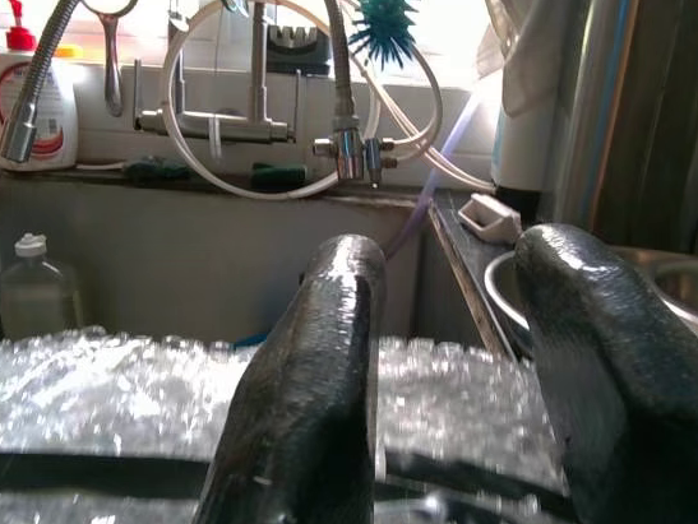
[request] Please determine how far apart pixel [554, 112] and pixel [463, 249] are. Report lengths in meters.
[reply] 0.160
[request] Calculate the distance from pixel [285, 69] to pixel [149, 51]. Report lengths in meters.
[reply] 0.172
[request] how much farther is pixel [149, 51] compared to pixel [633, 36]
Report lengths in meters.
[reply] 0.278
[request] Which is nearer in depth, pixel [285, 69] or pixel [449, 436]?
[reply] pixel [449, 436]
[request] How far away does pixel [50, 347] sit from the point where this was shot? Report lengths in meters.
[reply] 0.189
